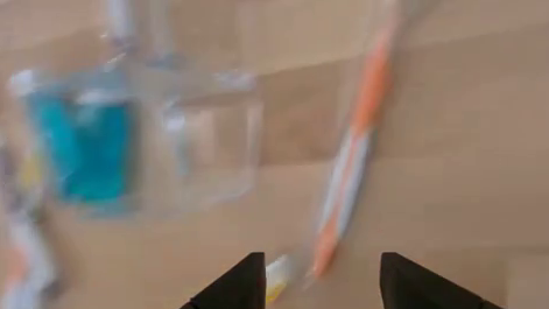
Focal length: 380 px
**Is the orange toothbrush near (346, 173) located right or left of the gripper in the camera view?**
Right.

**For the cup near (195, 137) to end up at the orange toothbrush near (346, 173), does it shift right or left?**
Right.

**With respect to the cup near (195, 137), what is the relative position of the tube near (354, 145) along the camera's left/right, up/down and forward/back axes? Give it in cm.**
8.4 cm to the right, then 1.0 cm down, then 3.2 cm back.

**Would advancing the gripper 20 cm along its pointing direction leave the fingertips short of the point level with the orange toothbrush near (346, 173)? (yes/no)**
No.

